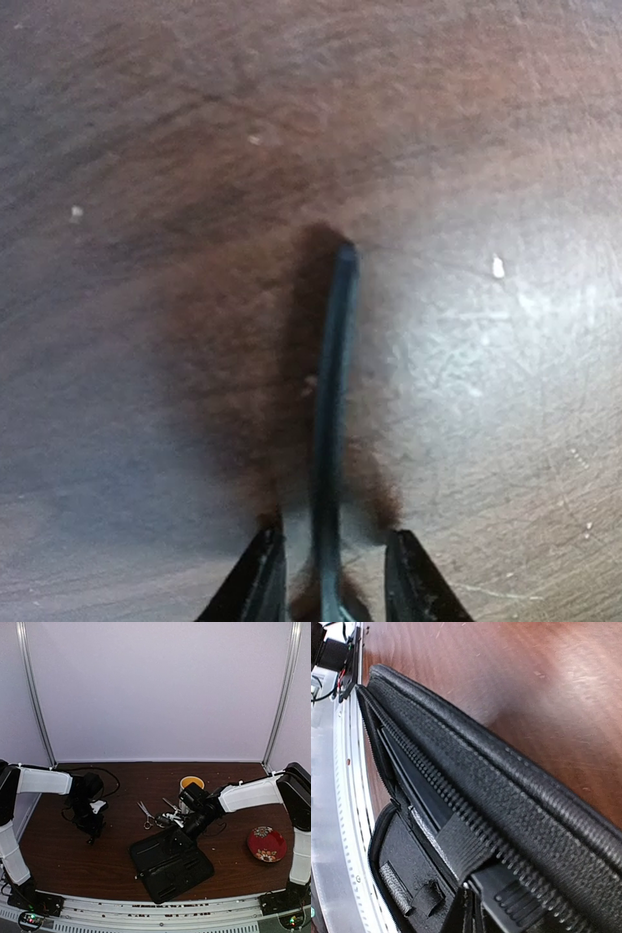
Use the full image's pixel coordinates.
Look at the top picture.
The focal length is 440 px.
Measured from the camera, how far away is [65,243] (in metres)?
0.065

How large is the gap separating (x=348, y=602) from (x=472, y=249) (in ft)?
0.326

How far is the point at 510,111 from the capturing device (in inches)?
2.41

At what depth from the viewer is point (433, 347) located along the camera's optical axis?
76 millimetres

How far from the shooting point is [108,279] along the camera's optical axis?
6.8 centimetres

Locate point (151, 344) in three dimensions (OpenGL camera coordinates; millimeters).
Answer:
(-28, -6, -72)

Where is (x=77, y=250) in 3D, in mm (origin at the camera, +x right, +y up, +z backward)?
(-39, 10, -66)

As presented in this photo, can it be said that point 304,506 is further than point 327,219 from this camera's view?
Yes

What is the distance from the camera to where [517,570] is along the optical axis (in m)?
0.107

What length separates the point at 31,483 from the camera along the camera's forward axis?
0.273 ft

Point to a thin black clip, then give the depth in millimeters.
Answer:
(333, 388), 76 millimeters

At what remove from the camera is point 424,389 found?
3.11 inches

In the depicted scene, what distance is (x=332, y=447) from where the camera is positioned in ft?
0.267

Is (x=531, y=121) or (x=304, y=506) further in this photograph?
(x=304, y=506)

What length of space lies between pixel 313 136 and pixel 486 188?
29 mm

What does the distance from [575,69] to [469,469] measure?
3.30 inches

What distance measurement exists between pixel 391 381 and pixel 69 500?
78 mm

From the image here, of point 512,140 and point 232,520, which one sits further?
point 232,520
